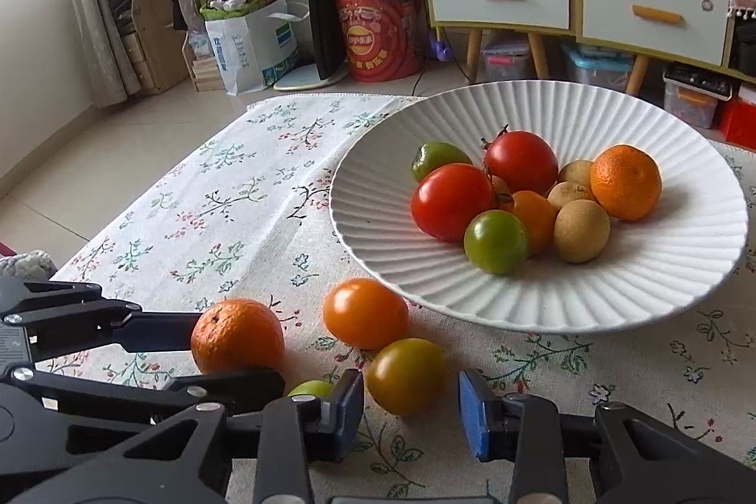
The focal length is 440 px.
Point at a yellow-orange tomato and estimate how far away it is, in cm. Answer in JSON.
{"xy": [406, 375], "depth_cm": 15.4}
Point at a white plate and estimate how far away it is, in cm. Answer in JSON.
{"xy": [619, 302], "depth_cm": 14.7}
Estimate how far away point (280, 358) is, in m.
0.18
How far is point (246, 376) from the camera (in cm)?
15.7
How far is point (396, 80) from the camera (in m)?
1.25
